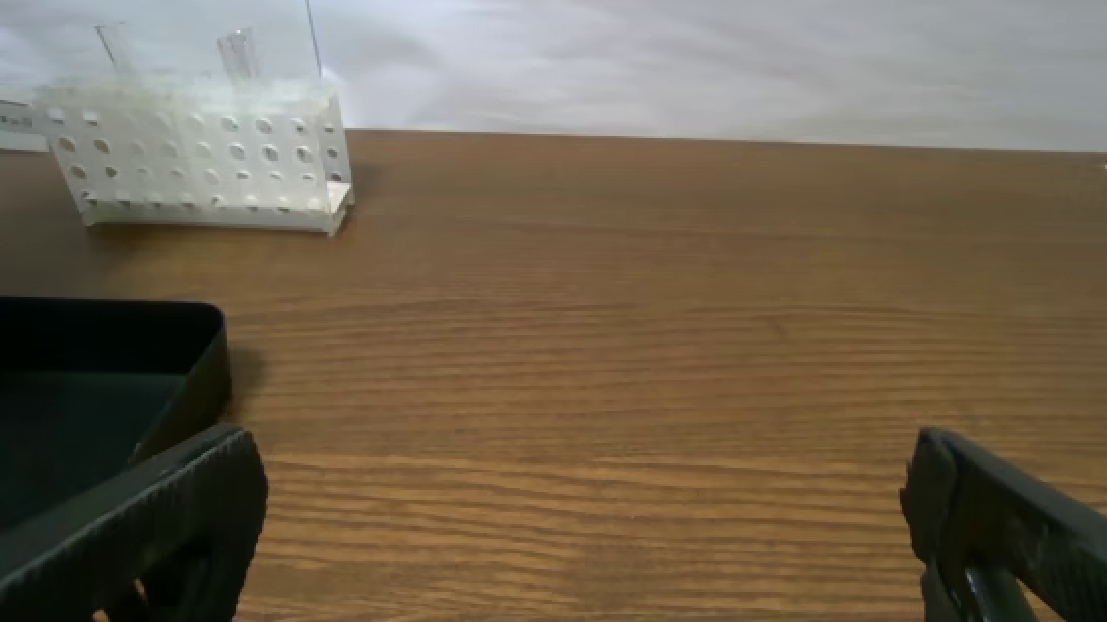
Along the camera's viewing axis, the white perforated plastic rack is 0.432 m out.
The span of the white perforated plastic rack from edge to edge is 0.093 m.
